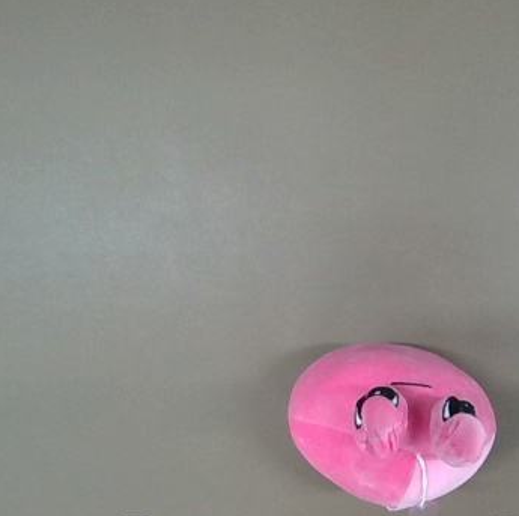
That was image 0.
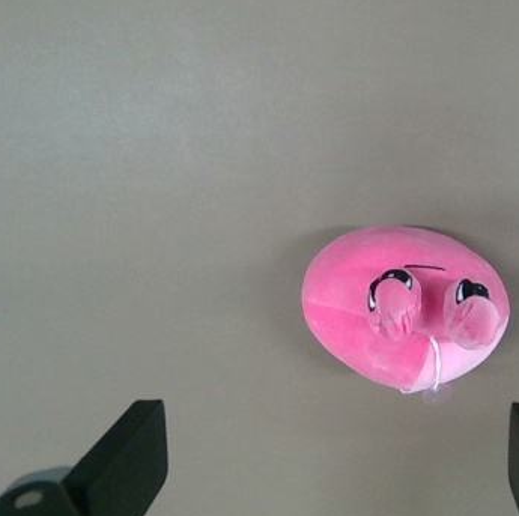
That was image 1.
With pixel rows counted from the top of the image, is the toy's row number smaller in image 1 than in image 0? yes
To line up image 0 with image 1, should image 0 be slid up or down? up
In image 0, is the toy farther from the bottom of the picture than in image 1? no
